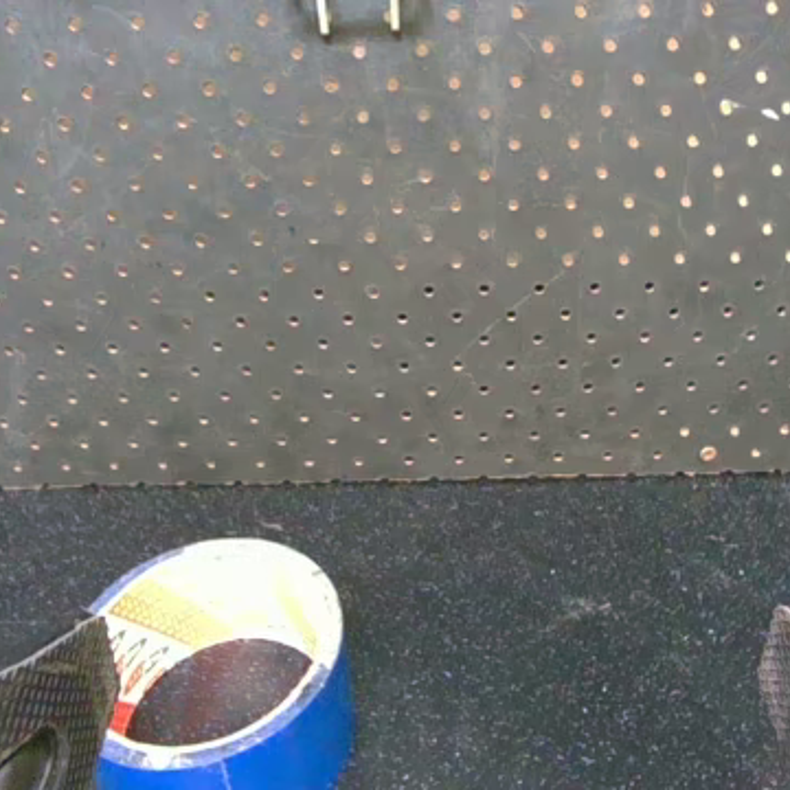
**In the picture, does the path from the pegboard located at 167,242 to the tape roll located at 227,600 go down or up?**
down

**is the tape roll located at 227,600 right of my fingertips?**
Nope.

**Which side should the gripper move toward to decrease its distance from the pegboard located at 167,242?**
left

